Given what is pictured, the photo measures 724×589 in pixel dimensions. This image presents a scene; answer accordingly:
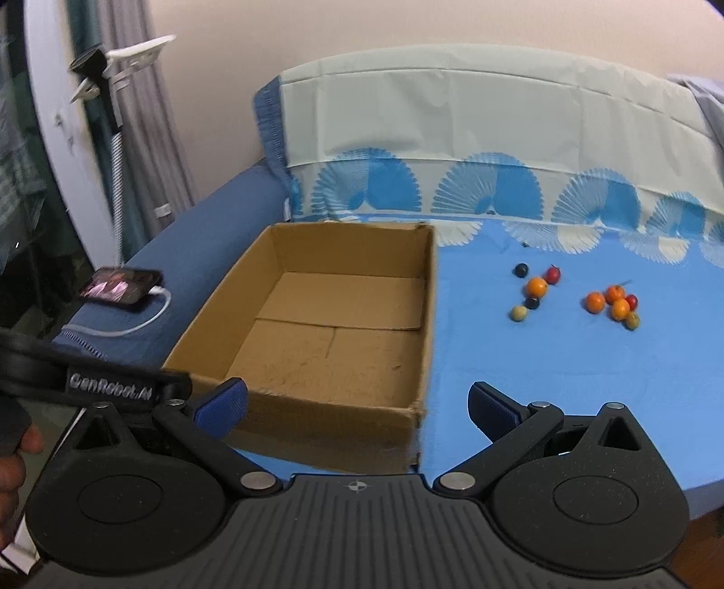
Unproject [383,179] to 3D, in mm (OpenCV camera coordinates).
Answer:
(55, -284, 741)

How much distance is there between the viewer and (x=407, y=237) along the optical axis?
523 millimetres

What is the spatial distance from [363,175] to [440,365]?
487mm

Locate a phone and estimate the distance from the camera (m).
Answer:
(122, 288), 0.387 m

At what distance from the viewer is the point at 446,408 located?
40.1cm

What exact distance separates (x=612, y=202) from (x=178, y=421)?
0.909 meters

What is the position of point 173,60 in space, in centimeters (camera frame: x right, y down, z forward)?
(-60.9, -79.9, 77.5)

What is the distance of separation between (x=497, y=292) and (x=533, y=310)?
0.241 ft

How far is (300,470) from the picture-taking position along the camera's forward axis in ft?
1.159

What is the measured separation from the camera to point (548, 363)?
42.2 cm

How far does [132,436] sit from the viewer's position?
0.216 ft

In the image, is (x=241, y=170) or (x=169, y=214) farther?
(x=241, y=170)

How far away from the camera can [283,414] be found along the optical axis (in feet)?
0.984

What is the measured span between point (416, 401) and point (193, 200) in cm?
111.7

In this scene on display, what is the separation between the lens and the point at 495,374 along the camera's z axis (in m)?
0.427

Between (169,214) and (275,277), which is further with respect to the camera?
(169,214)

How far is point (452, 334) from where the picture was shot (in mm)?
499

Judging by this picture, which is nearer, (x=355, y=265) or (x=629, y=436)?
(x=629, y=436)
